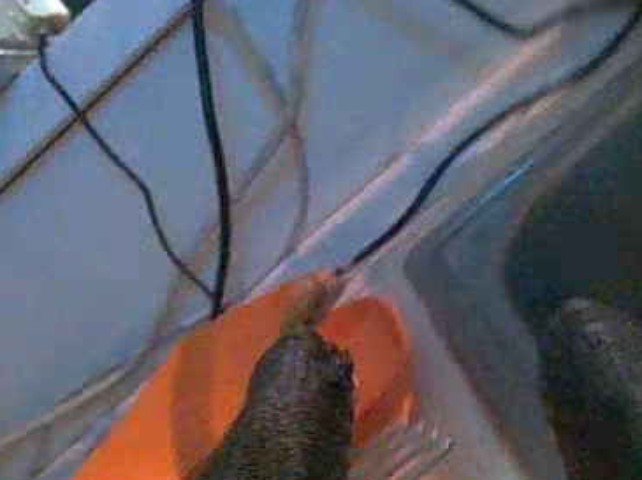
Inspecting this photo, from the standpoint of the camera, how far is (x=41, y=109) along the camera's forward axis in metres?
0.47

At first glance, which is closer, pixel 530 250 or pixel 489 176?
pixel 530 250

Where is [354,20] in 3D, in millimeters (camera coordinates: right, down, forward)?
(22, -139, 469)

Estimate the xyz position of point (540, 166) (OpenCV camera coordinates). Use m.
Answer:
(0.130, -0.044, 0.417)

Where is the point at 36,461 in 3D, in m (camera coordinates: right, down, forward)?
(-0.210, 0.165, 0.537)

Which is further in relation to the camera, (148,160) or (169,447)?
(148,160)

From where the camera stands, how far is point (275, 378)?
8.5 centimetres

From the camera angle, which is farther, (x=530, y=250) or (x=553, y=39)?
(x=553, y=39)

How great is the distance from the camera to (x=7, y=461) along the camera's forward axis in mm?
537

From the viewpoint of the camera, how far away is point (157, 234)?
1.610ft

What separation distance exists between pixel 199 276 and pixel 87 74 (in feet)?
0.47

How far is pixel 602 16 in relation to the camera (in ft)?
1.54

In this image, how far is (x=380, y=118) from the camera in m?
0.49

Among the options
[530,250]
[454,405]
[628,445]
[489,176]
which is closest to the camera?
[628,445]

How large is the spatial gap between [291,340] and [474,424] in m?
0.19

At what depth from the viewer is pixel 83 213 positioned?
0.49 metres

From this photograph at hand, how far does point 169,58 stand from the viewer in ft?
1.52

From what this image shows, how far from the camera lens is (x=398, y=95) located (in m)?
0.49

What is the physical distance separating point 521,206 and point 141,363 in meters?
0.28

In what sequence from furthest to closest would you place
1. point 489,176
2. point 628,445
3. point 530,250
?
point 489,176, point 530,250, point 628,445

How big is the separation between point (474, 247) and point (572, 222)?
58mm

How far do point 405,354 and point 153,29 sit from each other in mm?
258

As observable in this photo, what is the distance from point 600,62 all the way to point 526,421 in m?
0.30
